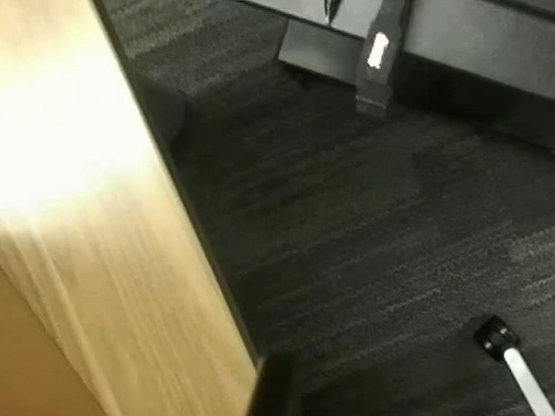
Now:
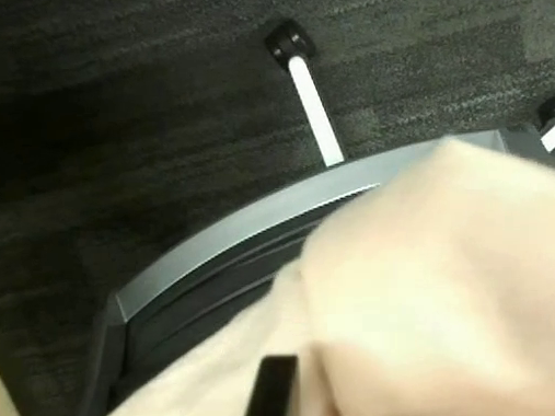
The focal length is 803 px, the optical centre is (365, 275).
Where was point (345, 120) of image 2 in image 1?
[552, 398]
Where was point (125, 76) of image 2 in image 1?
[346, 382]
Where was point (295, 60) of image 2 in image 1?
[509, 350]
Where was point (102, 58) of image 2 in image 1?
[325, 369]
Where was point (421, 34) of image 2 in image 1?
out of view
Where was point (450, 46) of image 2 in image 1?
out of view
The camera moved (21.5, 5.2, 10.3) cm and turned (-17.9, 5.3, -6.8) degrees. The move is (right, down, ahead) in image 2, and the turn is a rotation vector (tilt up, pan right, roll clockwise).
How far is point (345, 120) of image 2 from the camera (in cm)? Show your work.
In image 1: (552, 398)
Lens distortion: small
Without the rotation = (552, 398) rotated by (17.9, -5.3, 6.8) degrees = (474, 162)
Shift in x = 474 - 345 = 129 px
Pixels from centre = 474 - 365 = 109 px
Depth = (focal length * move right - pixels from centre * move ahead) / shift = (803 * 21.5 - 109 * 10.3) / 129 = (17264.5 - 1122.7) / 129 = 16141.8 / 129 = 125.1 cm
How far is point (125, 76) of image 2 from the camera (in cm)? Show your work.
In image 1: (346, 382)
Lens distortion: small
Without the rotation = (346, 382) rotated by (17.9, -5.3, 6.8) degrees = (273, 122)
Shift in x = 273 - 125 = 148 px
Pixels from centre = 273 - 365 = -92 px
Depth = (focal length * move right - pixels from centre * move ahead) / shift = (803 * 21.5 - (-92) * 10.3) / 148 = (17264.5 - (-947.6)) / 148 = 18212.1 / 148 = 123.1 cm
